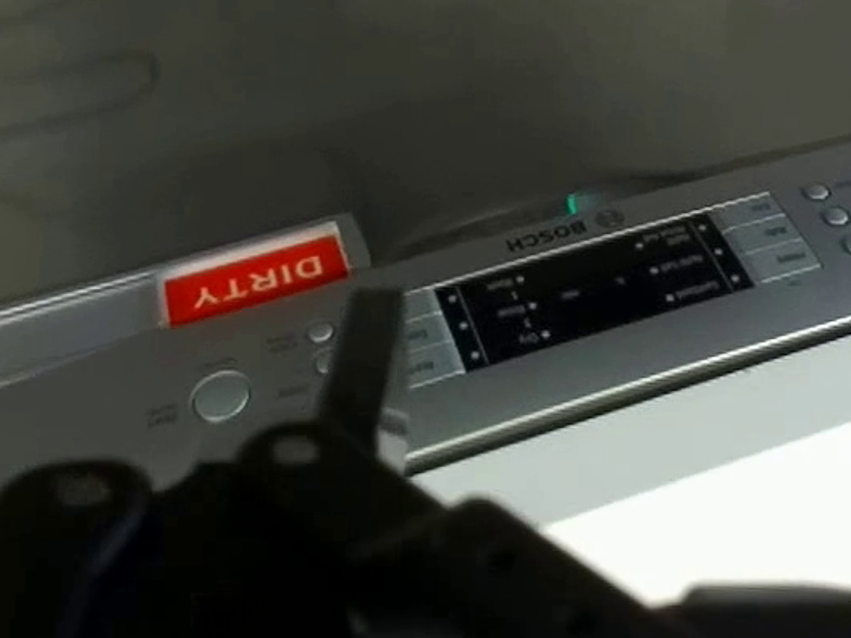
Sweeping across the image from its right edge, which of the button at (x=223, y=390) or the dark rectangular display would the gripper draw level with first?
the dark rectangular display
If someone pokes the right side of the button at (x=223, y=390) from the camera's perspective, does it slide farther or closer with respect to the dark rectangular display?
farther
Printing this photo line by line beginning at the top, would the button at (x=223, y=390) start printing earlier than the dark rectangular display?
no
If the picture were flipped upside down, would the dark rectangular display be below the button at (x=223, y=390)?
yes
